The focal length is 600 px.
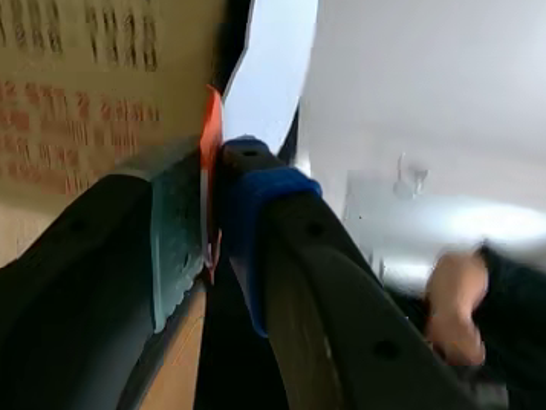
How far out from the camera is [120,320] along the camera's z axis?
0.090 meters

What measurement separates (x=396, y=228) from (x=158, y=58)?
2587 millimetres

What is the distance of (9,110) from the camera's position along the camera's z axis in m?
0.163

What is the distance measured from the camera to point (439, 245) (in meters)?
2.637

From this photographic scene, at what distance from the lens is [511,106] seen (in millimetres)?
2050

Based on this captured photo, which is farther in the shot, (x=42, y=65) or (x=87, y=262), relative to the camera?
(x=42, y=65)

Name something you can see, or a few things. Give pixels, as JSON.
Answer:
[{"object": "paddle", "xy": [276, 31]}]

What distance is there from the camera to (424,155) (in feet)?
8.489

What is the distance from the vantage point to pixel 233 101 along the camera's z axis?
0.140 meters

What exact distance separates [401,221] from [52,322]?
2.645 m

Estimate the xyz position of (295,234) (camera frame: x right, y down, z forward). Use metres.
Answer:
(0.003, 0.004, 0.089)

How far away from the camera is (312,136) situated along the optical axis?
268.2 cm

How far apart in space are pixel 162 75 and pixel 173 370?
55.6cm

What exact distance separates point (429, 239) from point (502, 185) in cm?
38.5

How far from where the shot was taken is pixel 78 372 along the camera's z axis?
0.256ft

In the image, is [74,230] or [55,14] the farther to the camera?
[55,14]

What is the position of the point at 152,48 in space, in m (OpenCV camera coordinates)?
(-0.029, -0.038, 0.140)
